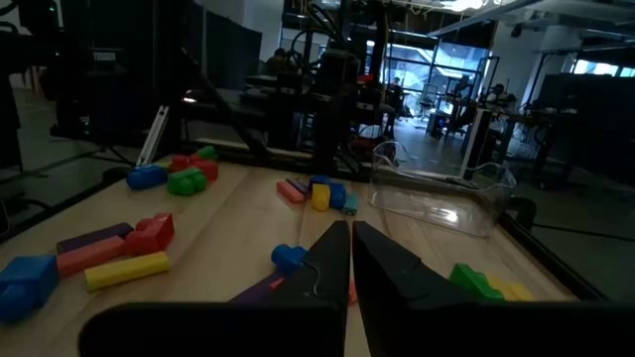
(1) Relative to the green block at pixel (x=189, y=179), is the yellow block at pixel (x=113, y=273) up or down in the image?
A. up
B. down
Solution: B.
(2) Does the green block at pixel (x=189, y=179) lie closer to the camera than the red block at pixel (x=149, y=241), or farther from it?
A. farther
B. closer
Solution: A.
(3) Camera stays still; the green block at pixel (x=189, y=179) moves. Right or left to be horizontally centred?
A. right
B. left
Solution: A.
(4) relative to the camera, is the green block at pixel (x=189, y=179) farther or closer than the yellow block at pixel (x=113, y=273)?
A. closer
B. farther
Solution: B.
